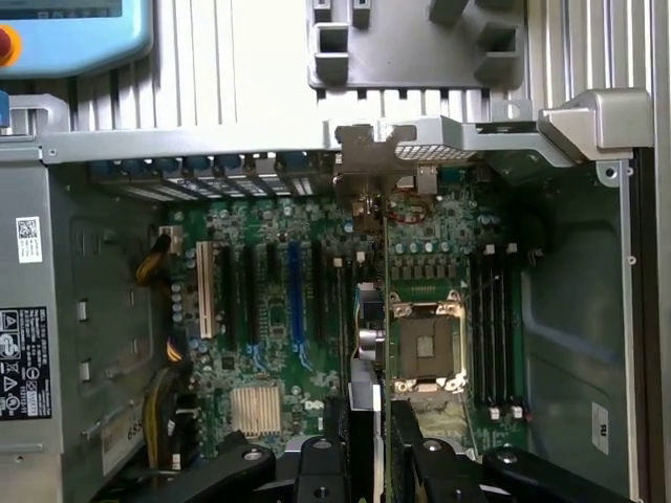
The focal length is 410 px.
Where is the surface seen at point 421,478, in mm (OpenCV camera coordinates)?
(18, 46, 85)

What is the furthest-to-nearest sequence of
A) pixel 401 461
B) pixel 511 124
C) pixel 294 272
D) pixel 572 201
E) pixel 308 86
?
pixel 308 86 > pixel 294 272 > pixel 572 201 > pixel 511 124 > pixel 401 461

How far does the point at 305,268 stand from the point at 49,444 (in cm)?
22.2

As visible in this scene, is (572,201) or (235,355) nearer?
(572,201)

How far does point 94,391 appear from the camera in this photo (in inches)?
10.47

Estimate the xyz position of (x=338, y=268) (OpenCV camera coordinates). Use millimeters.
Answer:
(3, 11, 376)

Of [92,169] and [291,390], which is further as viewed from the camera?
[291,390]

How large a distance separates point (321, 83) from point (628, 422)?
14.02 inches

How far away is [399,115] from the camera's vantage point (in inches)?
15.70

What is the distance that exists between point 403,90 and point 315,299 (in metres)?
0.218

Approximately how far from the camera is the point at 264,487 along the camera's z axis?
0.089m

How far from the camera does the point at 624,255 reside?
0.231 m

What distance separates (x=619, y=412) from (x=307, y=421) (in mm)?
245

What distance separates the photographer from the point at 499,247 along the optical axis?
37.0cm

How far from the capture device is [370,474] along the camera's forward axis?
0.117 metres

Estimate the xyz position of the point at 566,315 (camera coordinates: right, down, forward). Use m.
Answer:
(0.174, 0.045, 0.307)

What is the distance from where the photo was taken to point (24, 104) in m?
0.258

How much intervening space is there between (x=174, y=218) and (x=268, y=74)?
164mm

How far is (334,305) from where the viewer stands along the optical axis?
37.8 centimetres

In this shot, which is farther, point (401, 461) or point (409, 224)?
point (409, 224)

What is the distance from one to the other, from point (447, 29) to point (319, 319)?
11.80 inches

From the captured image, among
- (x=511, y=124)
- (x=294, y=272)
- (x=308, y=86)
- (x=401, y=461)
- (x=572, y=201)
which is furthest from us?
(x=308, y=86)

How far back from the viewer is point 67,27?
1.159 feet
